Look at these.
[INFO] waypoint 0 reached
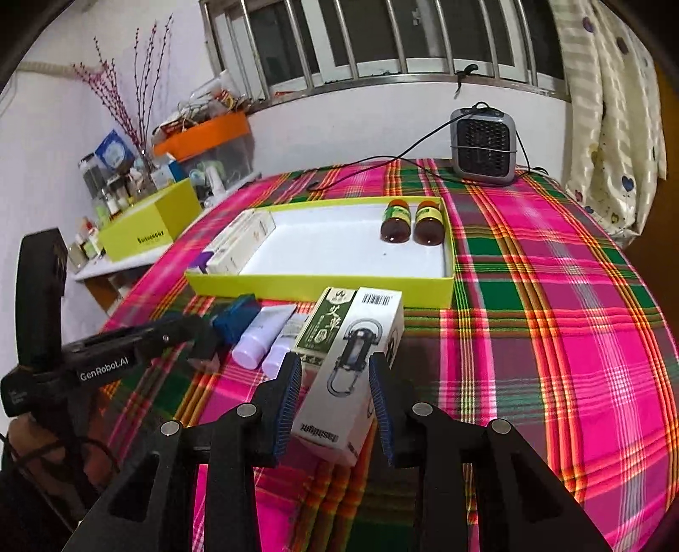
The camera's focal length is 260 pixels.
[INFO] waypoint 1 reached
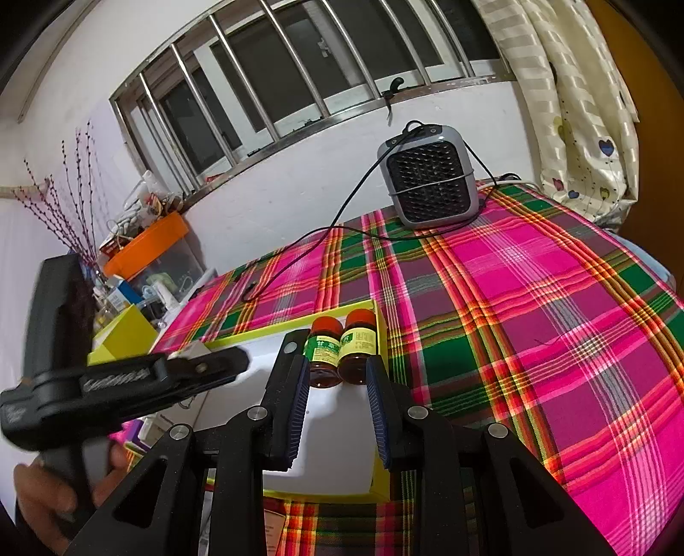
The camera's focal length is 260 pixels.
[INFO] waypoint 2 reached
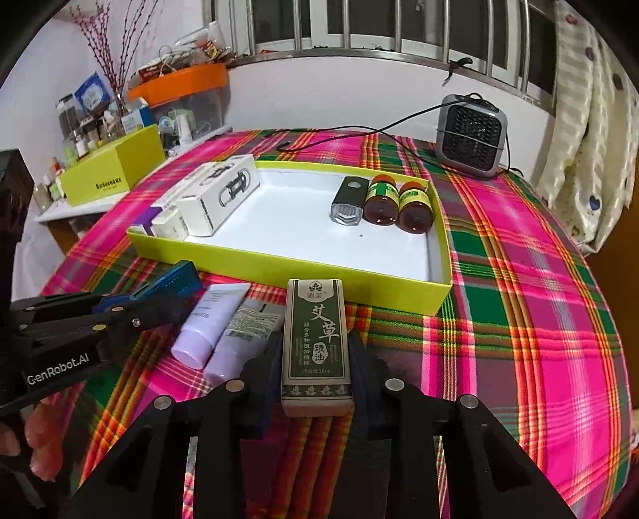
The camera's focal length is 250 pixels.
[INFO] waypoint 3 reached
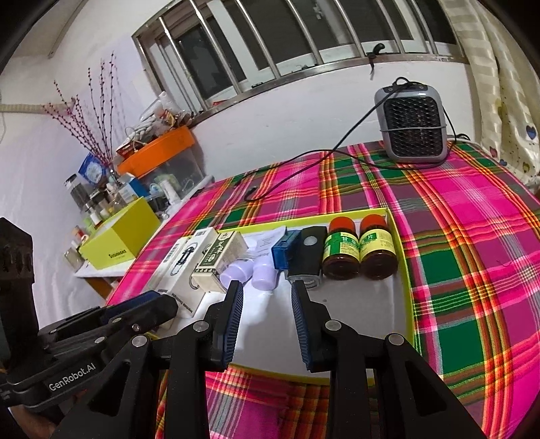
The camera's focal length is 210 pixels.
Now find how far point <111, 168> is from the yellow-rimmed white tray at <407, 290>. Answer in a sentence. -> That's roughly 97.9 centimetres.
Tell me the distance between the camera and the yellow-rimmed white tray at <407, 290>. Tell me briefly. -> Around 11.1 centimetres.
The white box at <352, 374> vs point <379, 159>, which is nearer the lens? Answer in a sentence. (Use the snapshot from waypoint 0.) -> It's the white box at <352, 374>.
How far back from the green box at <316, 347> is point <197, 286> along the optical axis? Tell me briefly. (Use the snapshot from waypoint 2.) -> by 5.2 centimetres
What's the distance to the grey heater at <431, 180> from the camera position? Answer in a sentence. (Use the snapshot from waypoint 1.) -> The grey heater at <431, 180> sits about 29.8 centimetres away.
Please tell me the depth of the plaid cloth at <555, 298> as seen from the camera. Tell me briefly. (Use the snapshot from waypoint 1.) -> 16.3 centimetres, roughly.
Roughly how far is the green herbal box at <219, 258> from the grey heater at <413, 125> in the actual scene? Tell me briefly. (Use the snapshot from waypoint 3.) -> Looks like 33.7 centimetres.
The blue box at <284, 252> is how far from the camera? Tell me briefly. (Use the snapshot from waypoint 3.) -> 18.0 centimetres from the camera.
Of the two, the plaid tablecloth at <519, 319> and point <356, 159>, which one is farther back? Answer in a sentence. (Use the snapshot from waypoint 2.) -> It would be point <356, 159>.
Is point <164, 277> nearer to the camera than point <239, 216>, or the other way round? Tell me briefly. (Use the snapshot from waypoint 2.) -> Closer: point <164, 277>
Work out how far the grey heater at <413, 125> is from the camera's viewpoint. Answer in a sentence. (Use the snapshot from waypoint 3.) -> It's about 23.2 centimetres away.
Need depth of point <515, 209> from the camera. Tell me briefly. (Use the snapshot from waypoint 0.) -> 30.4 centimetres.
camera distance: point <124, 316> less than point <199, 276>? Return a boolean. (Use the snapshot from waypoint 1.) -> true
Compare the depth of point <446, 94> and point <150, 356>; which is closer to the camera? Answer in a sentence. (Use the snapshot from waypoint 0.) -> Point <150, 356> is closer.
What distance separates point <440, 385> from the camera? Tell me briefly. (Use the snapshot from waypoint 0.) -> About 15.6 centimetres from the camera.
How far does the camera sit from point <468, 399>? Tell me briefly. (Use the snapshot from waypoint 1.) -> Somewhere near 14.5 centimetres.
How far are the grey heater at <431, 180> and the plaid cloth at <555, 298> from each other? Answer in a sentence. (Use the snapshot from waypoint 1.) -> It comes to 21.0 centimetres.
